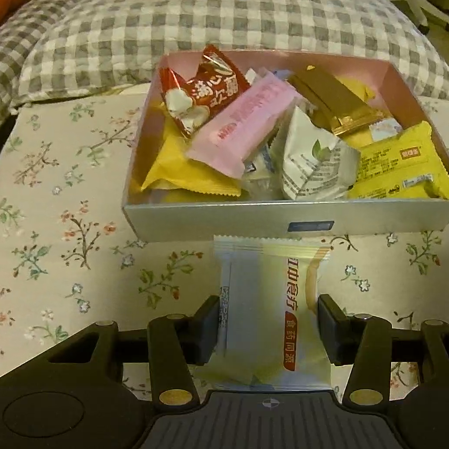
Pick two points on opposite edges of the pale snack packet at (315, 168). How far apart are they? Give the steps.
True size ≈ 5.9 cm
Edges: (275, 139), (346, 191)
Size in the image = √((346 - 275)² + (191 - 139)²) = 88 px
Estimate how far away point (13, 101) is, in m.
0.27
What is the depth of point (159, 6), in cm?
29.7
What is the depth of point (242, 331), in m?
0.14
